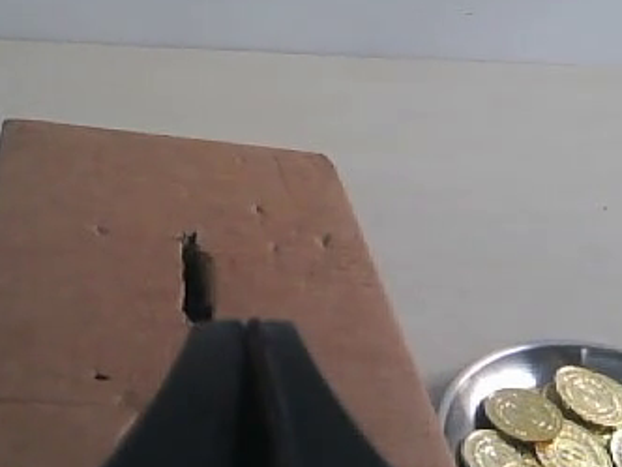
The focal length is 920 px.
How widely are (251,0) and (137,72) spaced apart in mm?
108

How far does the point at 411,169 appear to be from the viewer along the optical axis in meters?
0.607

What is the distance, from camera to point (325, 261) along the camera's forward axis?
1.026 feet

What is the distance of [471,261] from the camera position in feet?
1.746

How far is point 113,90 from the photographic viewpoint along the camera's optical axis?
0.606 metres

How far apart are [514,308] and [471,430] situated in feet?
0.362

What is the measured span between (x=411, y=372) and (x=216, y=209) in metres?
0.091

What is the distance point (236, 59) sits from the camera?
69.2 centimetres

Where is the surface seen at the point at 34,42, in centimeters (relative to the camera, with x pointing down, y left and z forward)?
(-13.6, 19.7, 63.8)

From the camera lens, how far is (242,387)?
0.323 feet

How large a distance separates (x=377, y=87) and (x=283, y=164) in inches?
14.12

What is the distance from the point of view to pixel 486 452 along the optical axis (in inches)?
15.71

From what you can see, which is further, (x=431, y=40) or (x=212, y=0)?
(x=431, y=40)

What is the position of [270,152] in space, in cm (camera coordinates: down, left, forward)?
(-3.2, 1.6, 36.5)

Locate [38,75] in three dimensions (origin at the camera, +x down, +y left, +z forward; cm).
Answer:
(-10.5, 18.2, 60.1)

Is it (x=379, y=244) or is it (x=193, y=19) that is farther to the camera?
(x=193, y=19)

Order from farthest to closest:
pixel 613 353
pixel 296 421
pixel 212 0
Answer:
pixel 212 0 > pixel 613 353 > pixel 296 421

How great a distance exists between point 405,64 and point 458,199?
7.98 inches

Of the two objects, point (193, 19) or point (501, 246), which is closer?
point (501, 246)

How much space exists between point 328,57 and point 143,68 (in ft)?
0.537

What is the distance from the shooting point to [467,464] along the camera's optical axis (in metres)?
0.390

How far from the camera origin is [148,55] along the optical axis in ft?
2.171

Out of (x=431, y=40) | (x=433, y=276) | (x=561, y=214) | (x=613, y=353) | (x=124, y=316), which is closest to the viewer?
(x=124, y=316)
